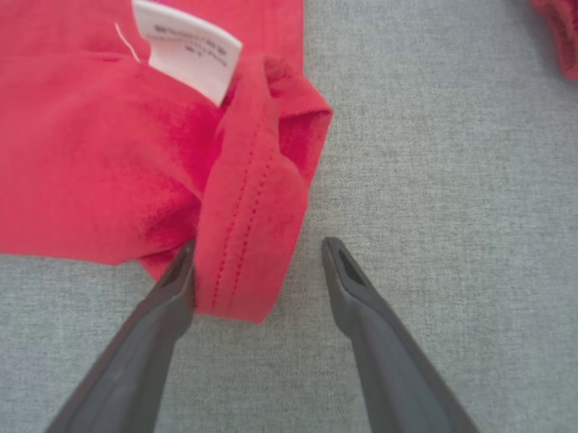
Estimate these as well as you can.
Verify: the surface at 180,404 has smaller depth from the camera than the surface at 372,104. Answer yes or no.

yes

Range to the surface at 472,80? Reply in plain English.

Measured from the camera, the surface at 472,80 is 13.6 cm away.

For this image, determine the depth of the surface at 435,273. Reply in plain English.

The distance from the camera to the surface at 435,273 is 11.3 cm.

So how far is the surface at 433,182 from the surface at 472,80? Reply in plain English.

The vector from the surface at 433,182 to the surface at 472,80 has a length of 5.3 cm.

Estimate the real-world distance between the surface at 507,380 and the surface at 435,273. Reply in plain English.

A straight line from the surface at 507,380 to the surface at 435,273 would be 4.8 cm long.

